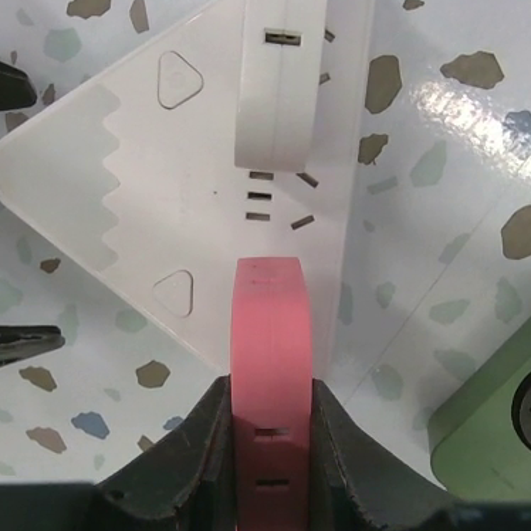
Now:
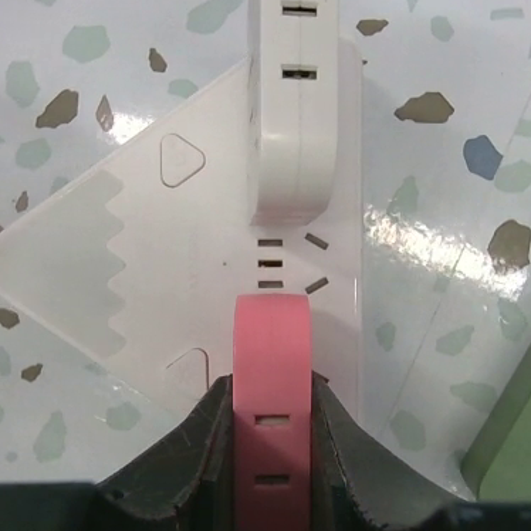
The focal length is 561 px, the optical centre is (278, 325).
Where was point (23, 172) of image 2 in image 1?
[51, 62]
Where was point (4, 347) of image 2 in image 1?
[26, 237]
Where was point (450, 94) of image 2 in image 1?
[504, 58]
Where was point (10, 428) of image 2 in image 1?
[28, 311]
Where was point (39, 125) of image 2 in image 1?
[70, 13]
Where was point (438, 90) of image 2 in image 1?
[492, 51]
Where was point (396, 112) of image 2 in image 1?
[442, 68]
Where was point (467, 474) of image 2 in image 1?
[431, 433]
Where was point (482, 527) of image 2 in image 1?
on the gripper
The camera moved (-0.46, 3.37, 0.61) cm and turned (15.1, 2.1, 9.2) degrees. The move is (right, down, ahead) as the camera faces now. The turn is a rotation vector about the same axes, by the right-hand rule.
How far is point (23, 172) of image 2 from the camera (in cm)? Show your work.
Same point in image 1: (51, 62)
Lens distortion: small
Without the rotation = (51, 62) rotated by (-15.1, -2.1, -9.2) degrees = (19, 260)
Shift in y = 260 - 172 = 88 px
Pixels from centre = 260 - 325 = -65 px
Depth = (focal length * move down - pixels from centre * move ahead) / shift = (561 * 3.37 - (-65) * 0.61) / 88 = (1890.57 - (-39.65)) / 88 = 1930.22 / 88 = 21.9 cm
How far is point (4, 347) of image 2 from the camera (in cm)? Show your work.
Same point in image 1: (26, 237)
Lens distortion: small
Without the rotation = (26, 237) rotated by (-15.1, -2.1, -9.2) degrees = (1, 429)
Shift in y = 429 - 347 = 82 px
Pixels from centre = 429 - 325 = 104 px
Depth = (focal length * move down - pixels from centre * move ahead) / shift = (561 * 3.37 - 104 * 0.61) / 82 = (1890.57 - 63.44) / 82 = 1827.13 / 82 = 22.3 cm
